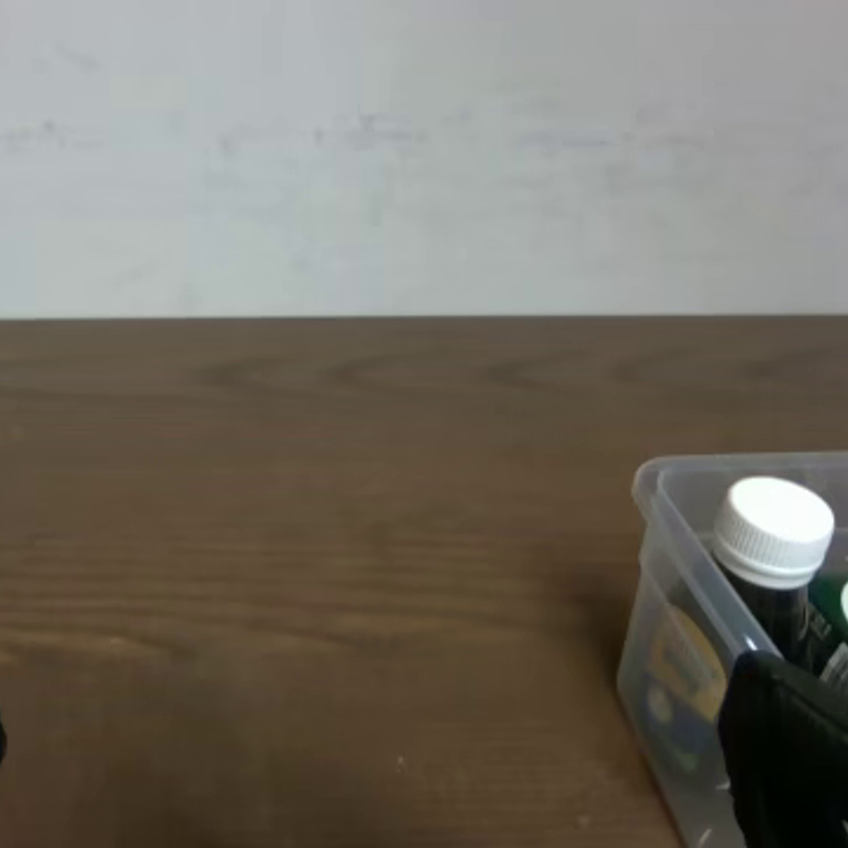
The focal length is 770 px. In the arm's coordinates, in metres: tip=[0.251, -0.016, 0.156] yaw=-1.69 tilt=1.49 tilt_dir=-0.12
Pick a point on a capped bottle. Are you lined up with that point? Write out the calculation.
Capped bottle: at (773, 540)
Spot straight below the gripper: below the picture
Offset right in the picture: about 0.129 m
Offset up in the picture: about 0.110 m
Picture right, in the arm's axes = (cos(yaw), sin(yaw)) = (cos(-1.69), sin(-1.69)) = (-0.119, -0.993)
Picture up, in the arm's axes = (-sin(yaw), cos(yaw)) = (0.993, -0.119)
Move = offset right * picture right + offset up * picture up = 0.129 * (-0.119, -0.993) + 0.110 * (0.993, -0.119) = (0.094, -0.141) m
Goal = tip + move = (0.251, -0.016) + (0.094, -0.141) = (0.345, -0.157) m
Length of the move = sqrt(0.094^2 + (-0.141)^2) = 0.169 m
Lined up (within 0.02 m)? 0.169 >= 0.02, so no
